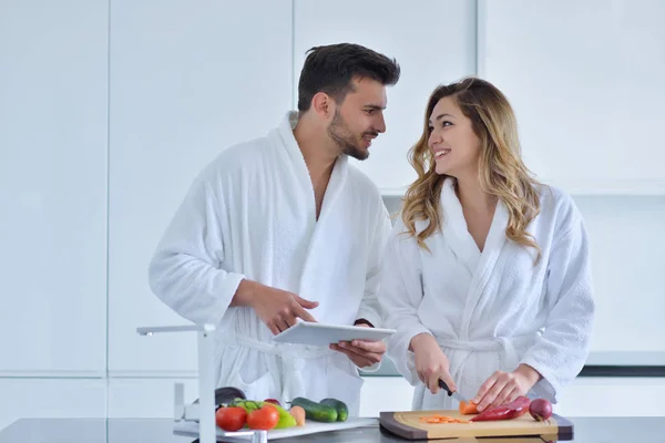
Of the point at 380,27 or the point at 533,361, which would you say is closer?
the point at 533,361

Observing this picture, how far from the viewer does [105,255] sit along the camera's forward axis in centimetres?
367

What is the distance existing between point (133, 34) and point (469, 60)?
4.05ft

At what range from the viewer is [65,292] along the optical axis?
366 centimetres

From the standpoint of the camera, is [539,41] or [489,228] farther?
[539,41]

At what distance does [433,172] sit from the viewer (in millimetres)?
2785

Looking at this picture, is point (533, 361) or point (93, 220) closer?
point (533, 361)

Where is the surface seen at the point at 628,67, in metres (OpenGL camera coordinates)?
(1.11, 0.58, -3.79)

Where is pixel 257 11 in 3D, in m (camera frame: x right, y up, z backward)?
(-0.27, 0.77, -3.70)

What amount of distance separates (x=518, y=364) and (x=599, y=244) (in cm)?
178

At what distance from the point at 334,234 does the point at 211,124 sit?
3.87 ft

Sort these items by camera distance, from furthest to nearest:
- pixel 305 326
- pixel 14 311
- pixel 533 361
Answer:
pixel 14 311, pixel 533 361, pixel 305 326

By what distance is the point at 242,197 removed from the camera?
2.64 meters

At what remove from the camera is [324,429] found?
202 cm

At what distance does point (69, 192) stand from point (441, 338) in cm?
169

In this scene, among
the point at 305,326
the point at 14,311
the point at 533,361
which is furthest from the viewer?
the point at 14,311

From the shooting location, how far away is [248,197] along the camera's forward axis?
265 cm

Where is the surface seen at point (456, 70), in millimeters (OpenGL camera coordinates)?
(455, 557, -3719)

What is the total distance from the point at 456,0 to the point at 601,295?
1.35 metres

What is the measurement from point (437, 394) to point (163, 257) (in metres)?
0.79

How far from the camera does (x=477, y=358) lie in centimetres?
253

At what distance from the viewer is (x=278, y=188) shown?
105 inches

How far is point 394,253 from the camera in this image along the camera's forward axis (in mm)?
2676
